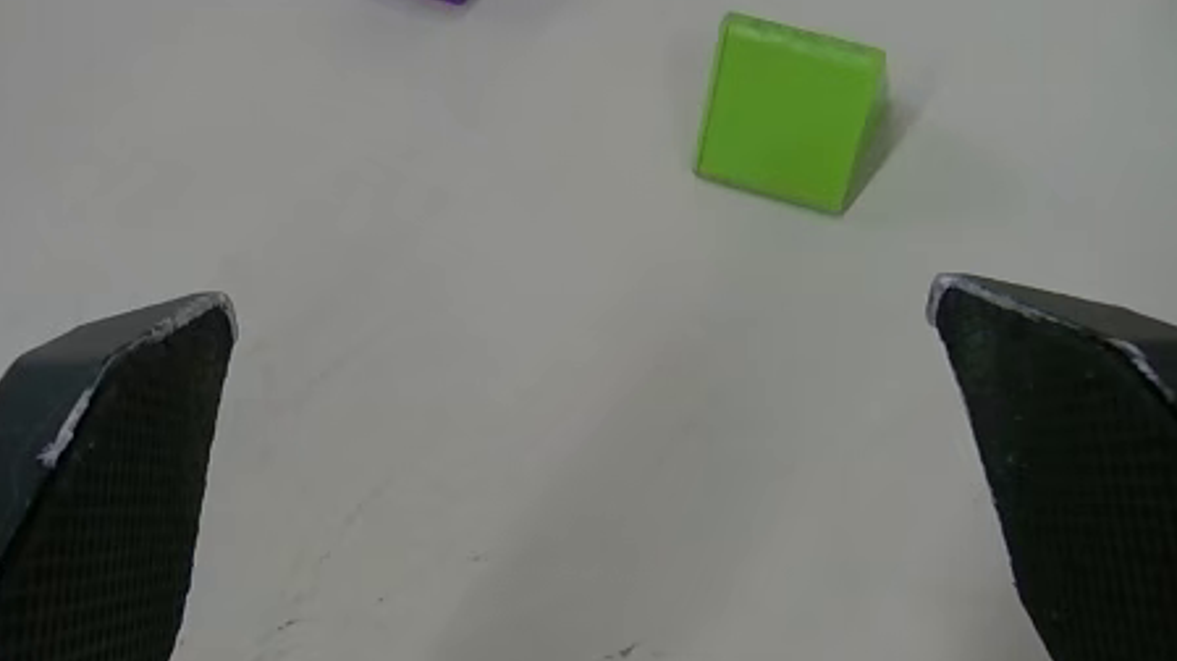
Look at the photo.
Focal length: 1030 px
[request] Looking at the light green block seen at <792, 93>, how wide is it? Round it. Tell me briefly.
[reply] 3 centimetres
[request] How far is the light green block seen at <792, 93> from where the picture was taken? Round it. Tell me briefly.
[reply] About 18 centimetres.
